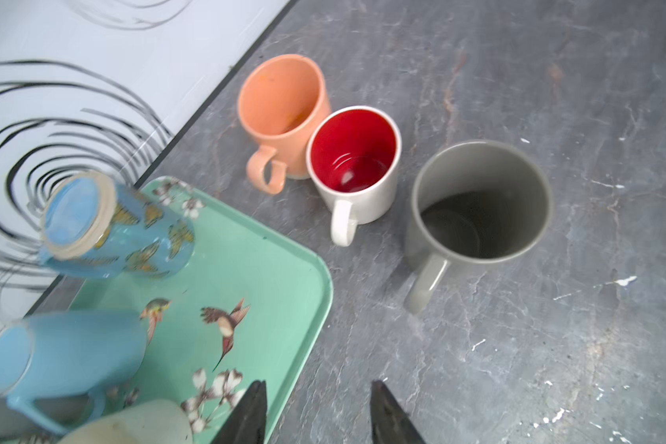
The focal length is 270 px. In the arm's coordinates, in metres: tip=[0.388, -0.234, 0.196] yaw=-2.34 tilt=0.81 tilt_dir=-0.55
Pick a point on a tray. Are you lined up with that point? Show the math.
Tray: at (270, 262)
Going straight down, the gripper lands at: (358, 356)
Error right in the image ≈ -0.097 m
Error up in the image ≈ 0.096 m
Image right, in the arm's axes = (cos(yaw), sin(yaw)) = (cos(-2.34), sin(-2.34)) = (-0.696, -0.718)
Image up, in the arm's axes = (-sin(yaw), cos(yaw)) = (0.718, -0.696)
Move = error right × image right + error up × image up = -0.097 × (-0.696, -0.718) + 0.096 × (0.718, -0.696) = (0.136, 0.003) m
Target = tip + move = (0.388, -0.234) + (0.136, 0.003) = (0.524, -0.231) m
Distance to move = √(0.136² + 0.003²) = 0.136 m
Lined up (within 0.02 m)? 0.136 ≥ 0.02, so no
